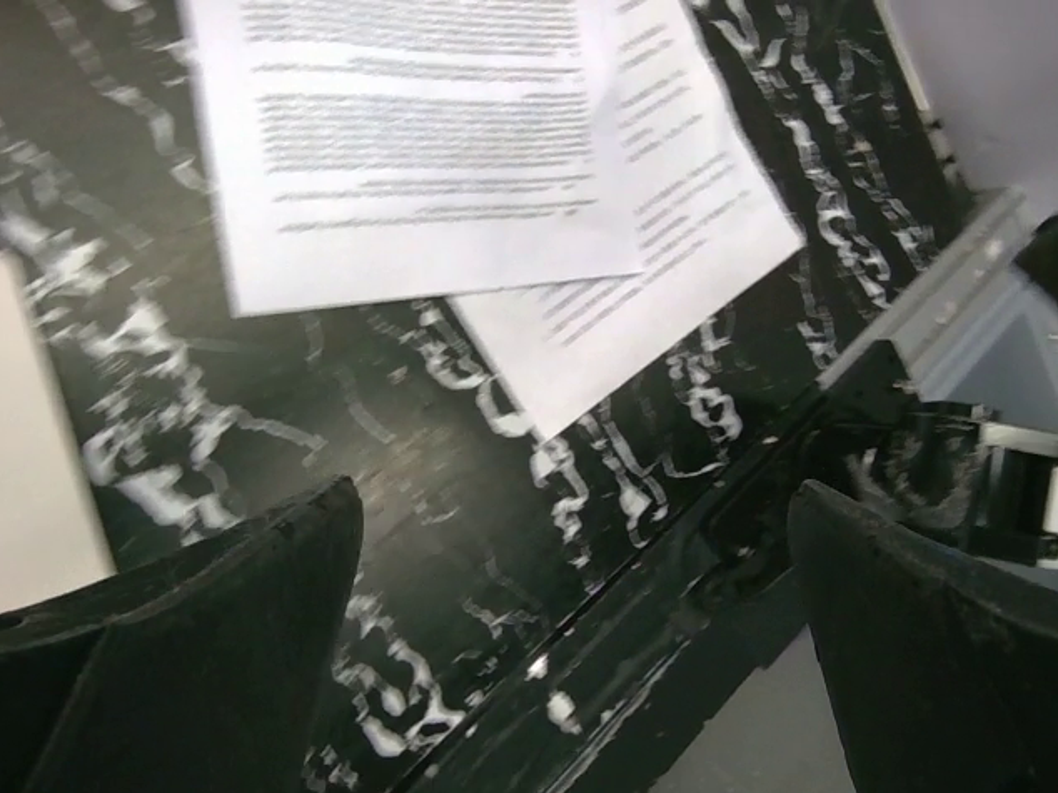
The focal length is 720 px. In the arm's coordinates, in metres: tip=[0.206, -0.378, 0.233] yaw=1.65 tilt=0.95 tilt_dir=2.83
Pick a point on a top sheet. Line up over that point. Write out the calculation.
Top sheet: pixel (408, 117)
Going straight down, the gripper lands at: (362, 433)
Offset right in the picture ≈ 0.020 m
Offset up in the picture ≈ 0.150 m
Picture right, in the arm's axes = (cos(yaw), sin(yaw)) = (cos(1.65), sin(1.65)) = (-0.079, 0.997)
Picture up, in the arm's axes = (-sin(yaw), cos(yaw)) = (-0.997, -0.079)
Move = offset right × picture right + offset up × picture up = 0.020 × (-0.079, 0.997) + 0.150 × (-0.997, -0.079) = (-0.151, 0.008) m
Target = tip + move = (0.206, -0.378) + (-0.151, 0.008) = (0.055, -0.370) m
Distance to move = √((-0.151)² + 0.008²) = 0.151 m
Lined up to begin with (within 0.02 m)? 0.151 ≥ 0.02, so no
